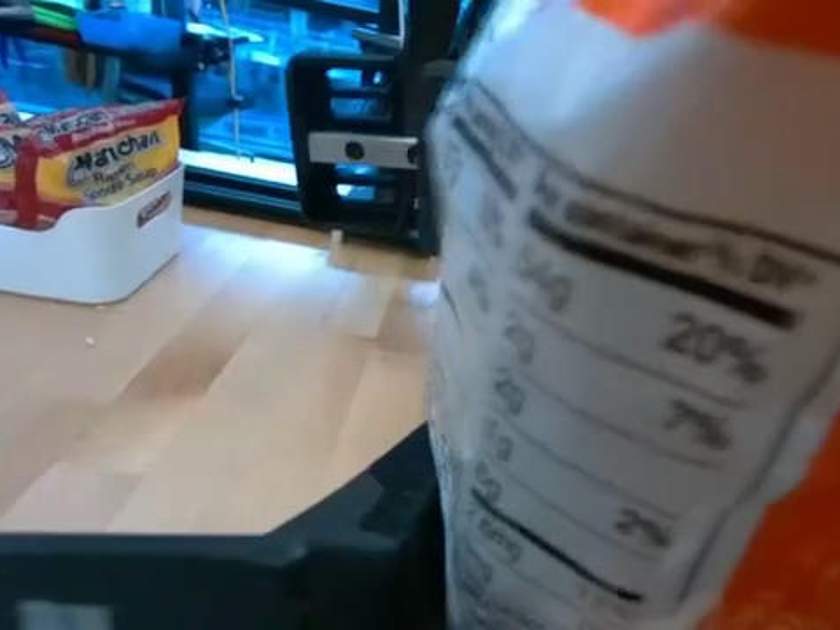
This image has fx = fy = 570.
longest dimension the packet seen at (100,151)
I make the packet seen at (100,151) about 11.7 centimetres.
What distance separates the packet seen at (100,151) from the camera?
About 39.9 centimetres.
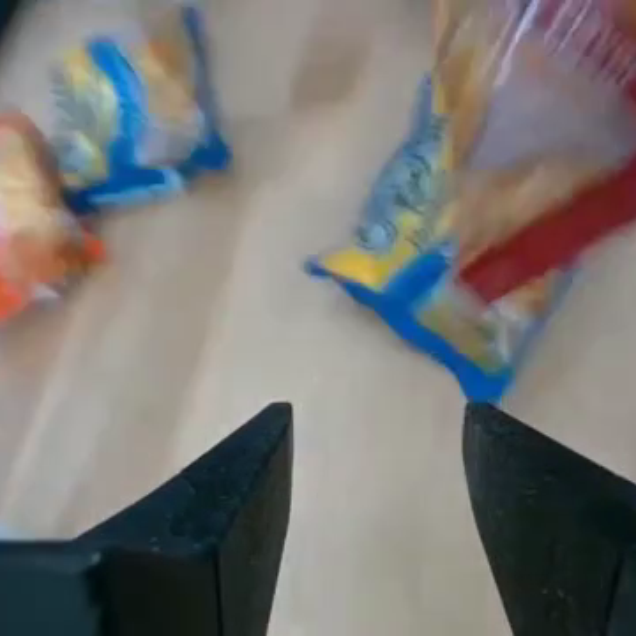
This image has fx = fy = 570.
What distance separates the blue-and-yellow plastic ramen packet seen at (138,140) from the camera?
About 36.1 centimetres.
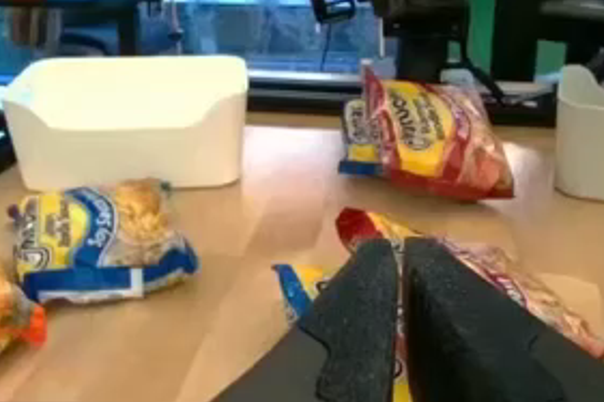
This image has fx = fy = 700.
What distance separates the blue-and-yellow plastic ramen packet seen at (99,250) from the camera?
About 43.7 centimetres.
